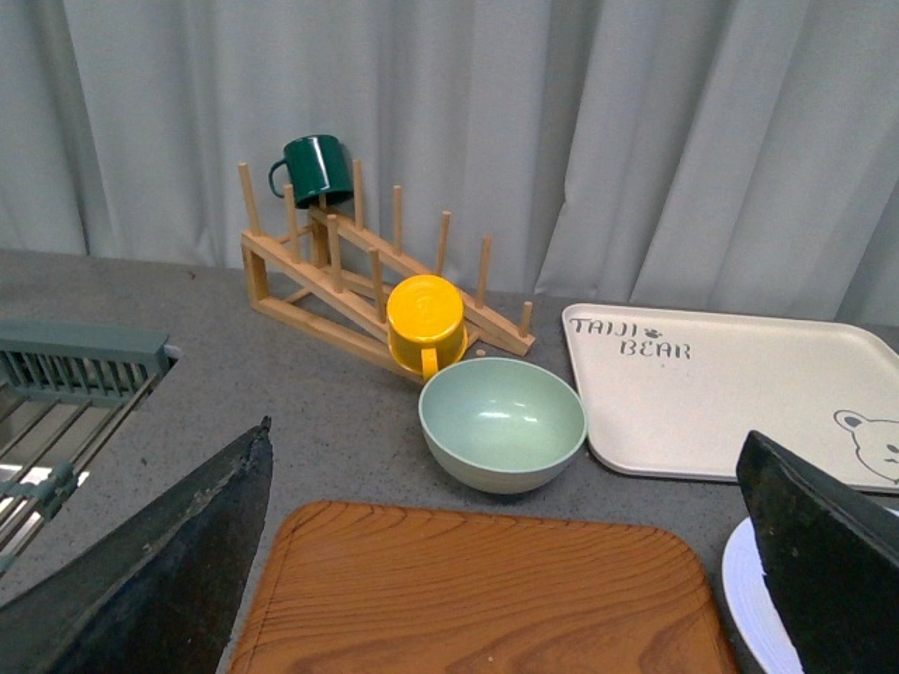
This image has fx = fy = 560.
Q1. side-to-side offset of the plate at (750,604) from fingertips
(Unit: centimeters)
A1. Right: 18.3 cm.

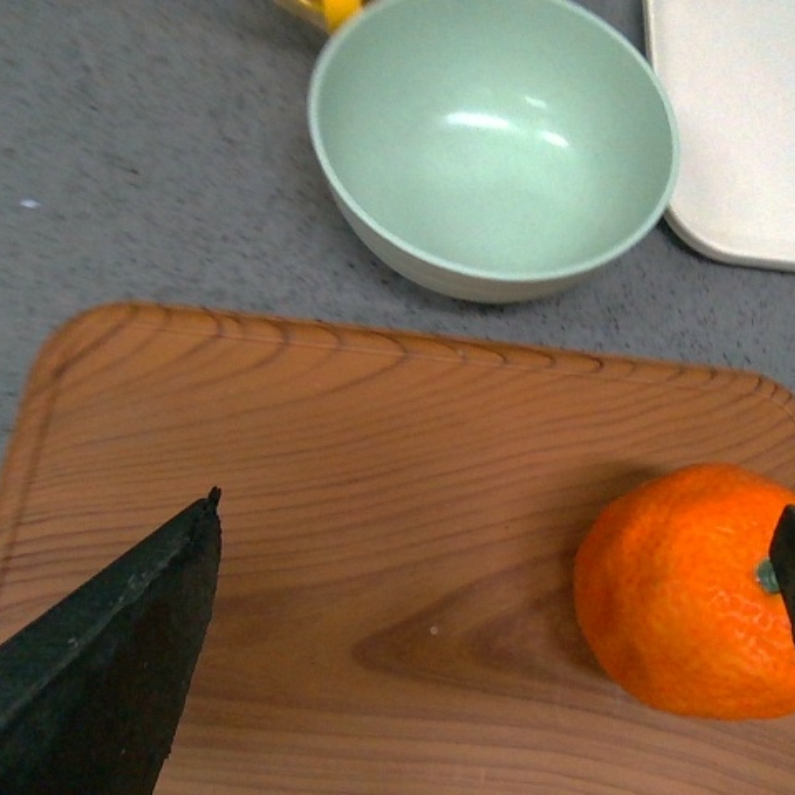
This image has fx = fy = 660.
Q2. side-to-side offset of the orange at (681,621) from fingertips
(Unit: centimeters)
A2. Right: 5.3 cm.

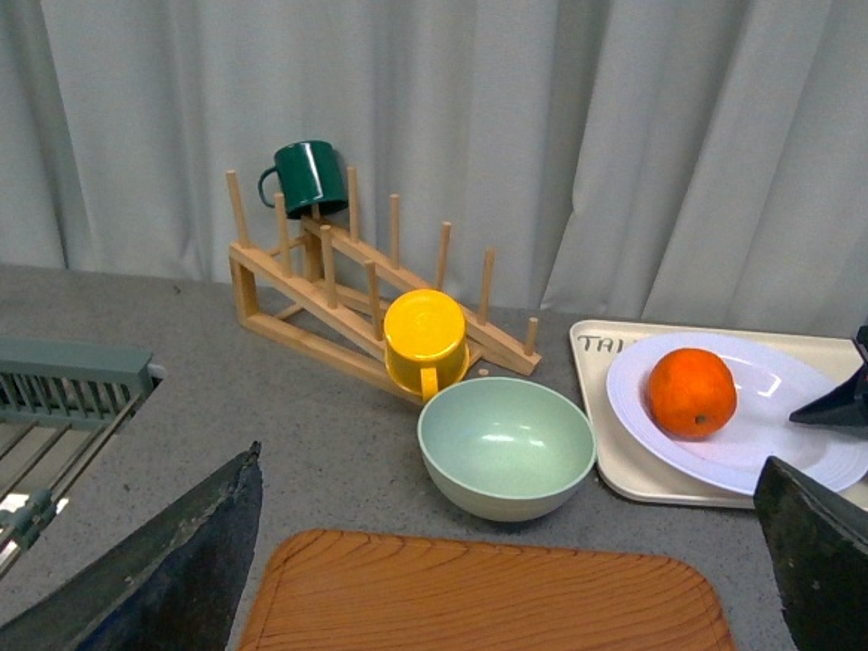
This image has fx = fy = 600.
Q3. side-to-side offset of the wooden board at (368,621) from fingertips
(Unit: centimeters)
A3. Left: 6.0 cm.

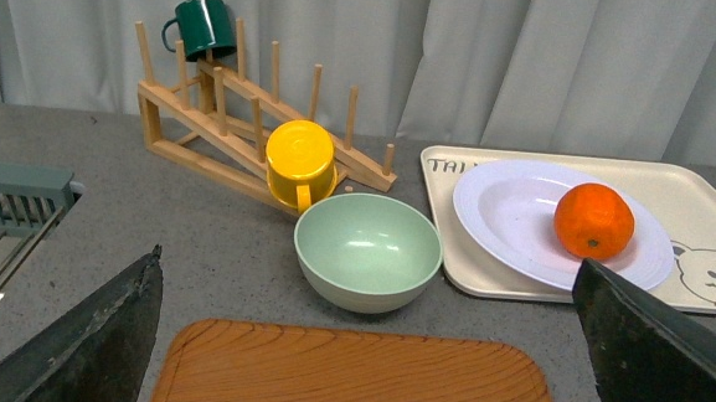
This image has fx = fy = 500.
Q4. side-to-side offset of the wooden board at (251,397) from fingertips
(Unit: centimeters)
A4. Left: 6.0 cm.

